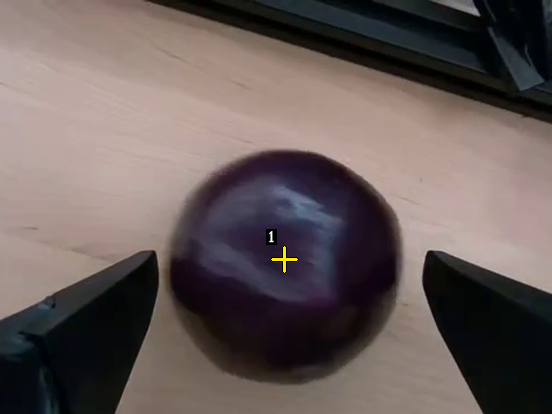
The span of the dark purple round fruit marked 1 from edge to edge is 0.063 m.
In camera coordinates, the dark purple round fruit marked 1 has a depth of 0.089 m.
